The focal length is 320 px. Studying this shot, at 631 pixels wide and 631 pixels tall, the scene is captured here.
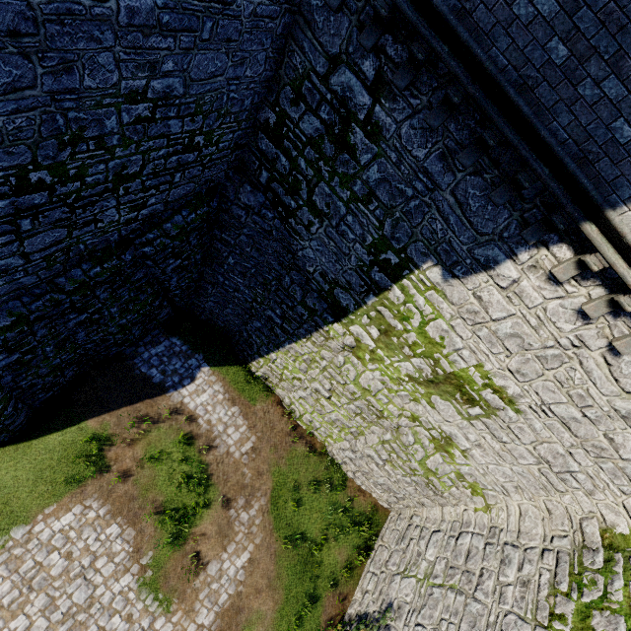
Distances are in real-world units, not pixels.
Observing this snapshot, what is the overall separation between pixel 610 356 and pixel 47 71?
36.9 feet

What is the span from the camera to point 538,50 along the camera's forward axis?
468 cm

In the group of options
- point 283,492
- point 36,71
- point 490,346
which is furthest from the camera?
point 283,492

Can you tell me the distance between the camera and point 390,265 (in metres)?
8.80

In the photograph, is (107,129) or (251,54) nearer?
(107,129)

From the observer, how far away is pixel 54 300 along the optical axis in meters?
8.27

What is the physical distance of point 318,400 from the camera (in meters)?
13.8

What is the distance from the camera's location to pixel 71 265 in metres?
8.15

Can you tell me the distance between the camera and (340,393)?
12.9 metres

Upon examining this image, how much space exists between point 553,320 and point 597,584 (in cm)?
722

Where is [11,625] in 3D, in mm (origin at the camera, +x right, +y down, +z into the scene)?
(-8624, 8792, 8945)

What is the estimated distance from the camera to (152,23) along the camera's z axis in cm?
482

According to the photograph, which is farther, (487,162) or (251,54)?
(251,54)

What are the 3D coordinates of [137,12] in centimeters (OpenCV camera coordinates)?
(-258, -439, 457)

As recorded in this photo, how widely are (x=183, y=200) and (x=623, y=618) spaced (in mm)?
15526

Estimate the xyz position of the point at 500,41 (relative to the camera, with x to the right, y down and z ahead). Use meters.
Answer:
(2.85, -4.21, 4.86)

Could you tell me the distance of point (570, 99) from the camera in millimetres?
4762

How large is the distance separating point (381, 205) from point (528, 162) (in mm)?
3237

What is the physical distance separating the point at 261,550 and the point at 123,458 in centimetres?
632

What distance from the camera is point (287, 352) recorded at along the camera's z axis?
1330cm

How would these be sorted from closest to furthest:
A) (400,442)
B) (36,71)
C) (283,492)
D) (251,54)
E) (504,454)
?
(36,71) < (251,54) < (504,454) < (400,442) < (283,492)

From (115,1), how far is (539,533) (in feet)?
52.8

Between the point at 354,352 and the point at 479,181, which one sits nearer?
the point at 479,181
